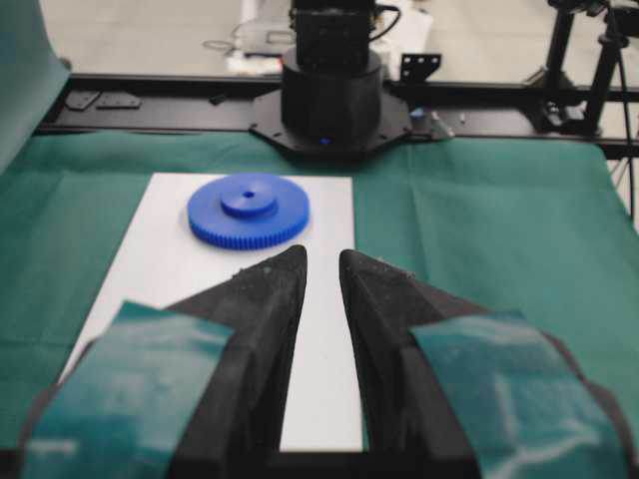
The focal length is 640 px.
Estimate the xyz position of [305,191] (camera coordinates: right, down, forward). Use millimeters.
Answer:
(-4, -51, 739)

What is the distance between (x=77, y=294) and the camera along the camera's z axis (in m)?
0.587

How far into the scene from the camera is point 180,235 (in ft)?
2.180

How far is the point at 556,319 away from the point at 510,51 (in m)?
0.904

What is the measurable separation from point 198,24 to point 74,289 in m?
0.974

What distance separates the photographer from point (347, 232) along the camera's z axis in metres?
0.674

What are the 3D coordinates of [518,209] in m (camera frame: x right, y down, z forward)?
(0.232, -0.029, 0.700)

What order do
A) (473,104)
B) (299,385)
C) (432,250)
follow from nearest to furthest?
1. (299,385)
2. (432,250)
3. (473,104)

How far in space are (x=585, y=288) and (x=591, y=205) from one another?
0.162 m

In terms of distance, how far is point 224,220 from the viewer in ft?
2.114

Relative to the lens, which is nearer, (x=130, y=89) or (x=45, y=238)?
(x=45, y=238)

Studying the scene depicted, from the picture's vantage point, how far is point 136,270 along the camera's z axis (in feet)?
2.011

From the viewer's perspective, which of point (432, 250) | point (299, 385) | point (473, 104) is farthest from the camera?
point (473, 104)

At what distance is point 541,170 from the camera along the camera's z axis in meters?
0.774

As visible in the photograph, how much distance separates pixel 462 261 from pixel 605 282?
0.132 metres

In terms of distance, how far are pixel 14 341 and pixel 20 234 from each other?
172 mm

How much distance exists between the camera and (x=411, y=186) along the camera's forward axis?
74.5 centimetres

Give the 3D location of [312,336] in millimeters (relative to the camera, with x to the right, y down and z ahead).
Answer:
(3, 87, 545)

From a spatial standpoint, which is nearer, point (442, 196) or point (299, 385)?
point (299, 385)

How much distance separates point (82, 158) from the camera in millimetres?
782

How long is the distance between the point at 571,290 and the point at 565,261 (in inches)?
1.80

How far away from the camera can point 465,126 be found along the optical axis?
0.836 m

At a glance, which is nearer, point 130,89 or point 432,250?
point 432,250
